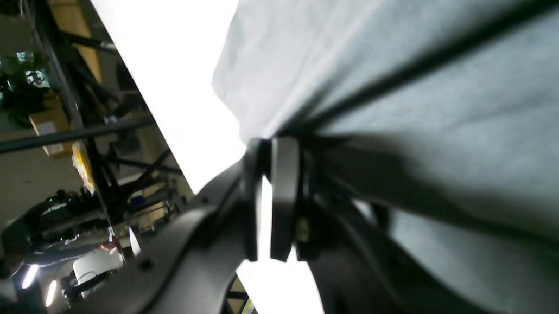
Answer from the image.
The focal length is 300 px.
pixel [188, 270] observed depth = 6.7 cm
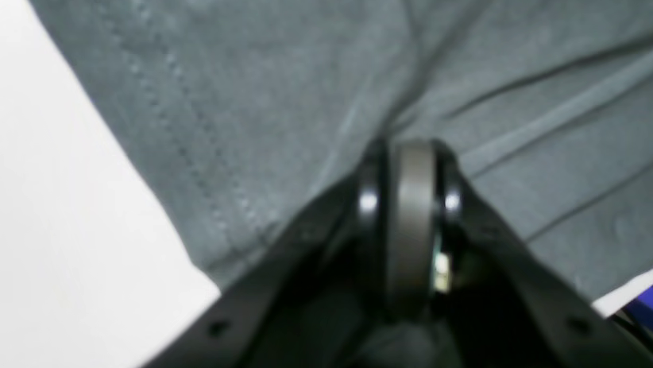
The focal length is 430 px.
pixel [598, 124] observed depth = 12.8 cm
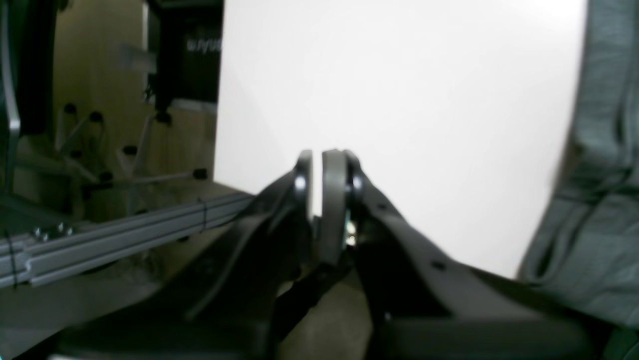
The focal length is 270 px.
the T-shirt at [599, 200] observed depth = 12.8 cm
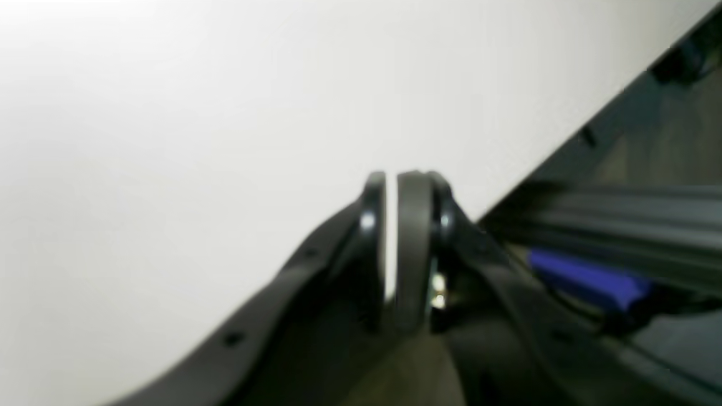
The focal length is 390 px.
pixel [612, 13] observed depth = 24.9 cm
